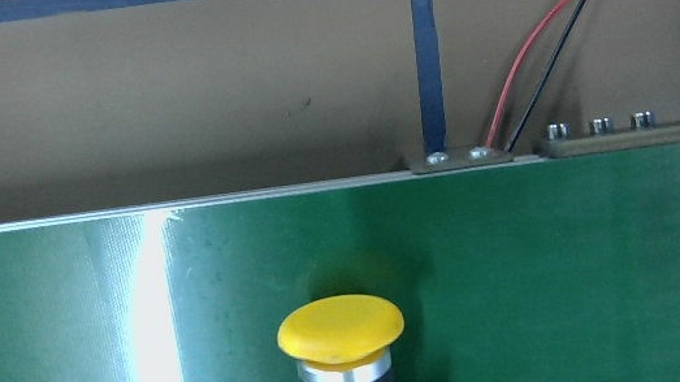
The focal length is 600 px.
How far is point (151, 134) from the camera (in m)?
0.275
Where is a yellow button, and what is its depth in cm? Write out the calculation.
Pixel: (341, 329)
Endpoints: (279, 339), (403, 321)
Size in the image = √((403 - 279)² + (339 - 321)²) = 125 px
Actual size ≈ 4.2 cm
Depth = focal length · actual size / size in the image = 600 · 4.2 / 125 = 20.2 cm
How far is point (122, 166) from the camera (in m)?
0.278
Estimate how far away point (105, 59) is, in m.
0.273
